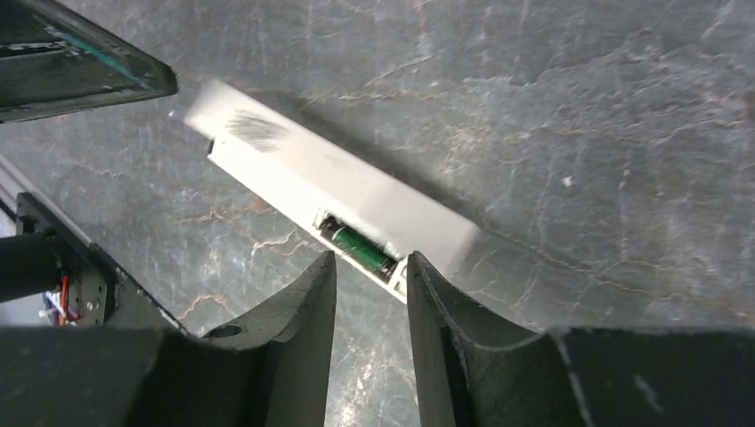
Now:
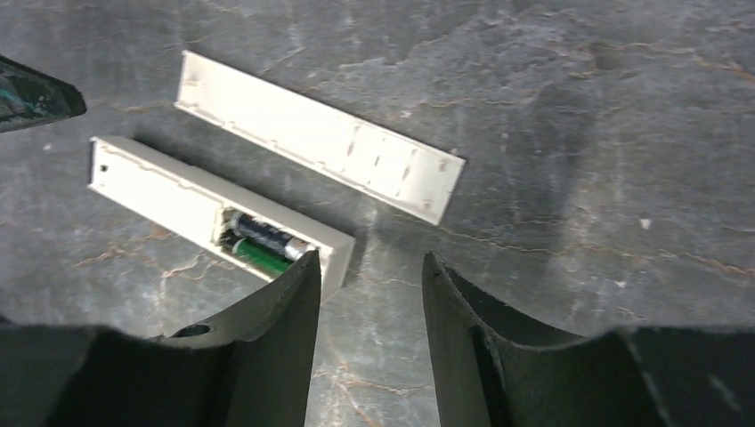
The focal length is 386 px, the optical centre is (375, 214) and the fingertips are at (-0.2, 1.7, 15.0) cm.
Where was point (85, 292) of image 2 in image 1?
[181, 247]
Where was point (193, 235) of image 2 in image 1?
[297, 216]
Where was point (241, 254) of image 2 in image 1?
[339, 242]
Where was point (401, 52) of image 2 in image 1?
[531, 74]
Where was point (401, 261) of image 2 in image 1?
[491, 275]
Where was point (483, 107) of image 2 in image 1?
[609, 140]
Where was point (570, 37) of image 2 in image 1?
[723, 83]
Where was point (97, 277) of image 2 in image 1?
[194, 236]
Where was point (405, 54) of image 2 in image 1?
[535, 77]
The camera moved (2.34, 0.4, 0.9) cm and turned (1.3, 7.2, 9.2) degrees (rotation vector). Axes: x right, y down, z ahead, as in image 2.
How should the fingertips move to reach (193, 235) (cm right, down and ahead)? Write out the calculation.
Same point in image 1: (297, 216)
Lens distortion: small
Corrected for the turn = (297, 216) rotated by (-1.3, -7.2, -9.2) degrees = (247, 242)
Parallax in x = 247 − 193 = 54 px
Pixels from centre = 247 − 375 = -128 px
Depth = (focal length × move right − pixels from centre × move ahead) / parallax = (386 × 2.34 − (-128) × 0.9) / 54 = (903.24 − (-115.2)) / 54 = 1018.44 / 54 = 18.9 cm
Right of the camera = (x − centre x) × depth / focal length = (193 − 375) × 18.9 / 386 = -8.9 cm
Down from the camera = (y − centre y) × depth / focal length = (235 − 214) × 18.9 / 386 = 1.0 cm
Offset = (right, down, depth) − fingertips = (-8.9, 1.0, 18.9) − (-0.2, 1.7, 15.0) = (-8.7, -0.7, 3.9) cm
Between the fingers? no
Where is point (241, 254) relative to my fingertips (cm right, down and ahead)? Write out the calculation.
Same point in image 1: (339, 242)
Lens distortion: small
Corrected for the turn = (339, 242) rotated by (-1.3, -7.2, -9.2) degrees = (295, 261)
Parallax in x = 295 − 241 = 54 px
Pixels from centre = 295 − 375 = -80 px
Depth = (focal length × move right − pixels from centre × move ahead) / parallax = (386 × 2.34 − (-80) × 0.9) / 54 = (903.24 − (-72)) / 54 = 975.24 / 54 = 18.1 cm
Right of the camera = (x − centre x) × depth / focal length = (241 − 375) × 18.1 / 386 = -6.3 cm
Down from the camera = (y − centre y) × depth / focal length = (254 − 214) × 18.1 / 386 = 1.9 cm
Offset = (right, down, depth) − fingertips = (-6.3, 1.9, 18.1) − (-0.2, 1.7, 15.0) = (-6.1, 0.2, 3.1) cm
Between the fingers? no
